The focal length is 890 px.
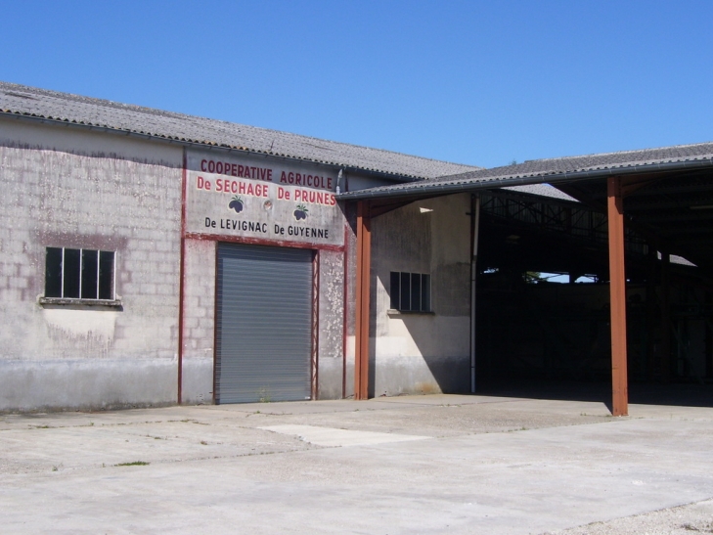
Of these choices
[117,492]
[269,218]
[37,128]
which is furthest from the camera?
[269,218]

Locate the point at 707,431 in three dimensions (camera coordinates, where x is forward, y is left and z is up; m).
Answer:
(14.05, -5.52, -2.58)

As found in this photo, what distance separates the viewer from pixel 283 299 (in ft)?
63.6

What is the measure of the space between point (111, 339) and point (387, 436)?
6.16m

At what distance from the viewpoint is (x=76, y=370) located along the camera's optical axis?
16.0 meters

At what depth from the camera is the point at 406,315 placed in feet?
70.8

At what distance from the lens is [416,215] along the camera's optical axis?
863 inches

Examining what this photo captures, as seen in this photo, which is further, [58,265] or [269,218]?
[269,218]

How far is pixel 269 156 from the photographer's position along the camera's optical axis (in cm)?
1895

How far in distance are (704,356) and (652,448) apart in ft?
60.5

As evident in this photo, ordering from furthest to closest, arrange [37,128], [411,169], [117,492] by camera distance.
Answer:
[411,169] > [37,128] > [117,492]

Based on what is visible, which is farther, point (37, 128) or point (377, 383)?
point (377, 383)

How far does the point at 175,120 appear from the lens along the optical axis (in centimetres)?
2050

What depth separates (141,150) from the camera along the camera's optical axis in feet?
56.2

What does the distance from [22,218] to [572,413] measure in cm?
1087

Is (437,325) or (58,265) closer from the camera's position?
(58,265)

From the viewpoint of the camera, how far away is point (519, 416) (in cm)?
1669

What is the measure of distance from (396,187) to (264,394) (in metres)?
5.35

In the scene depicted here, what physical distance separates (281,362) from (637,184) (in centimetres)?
821

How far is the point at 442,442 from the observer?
12367 mm

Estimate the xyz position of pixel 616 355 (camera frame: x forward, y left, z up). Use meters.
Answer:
(16.75, -4.87, -1.65)

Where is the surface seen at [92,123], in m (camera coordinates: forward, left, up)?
(16.25, 4.80, 2.61)

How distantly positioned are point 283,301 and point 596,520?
12850 millimetres
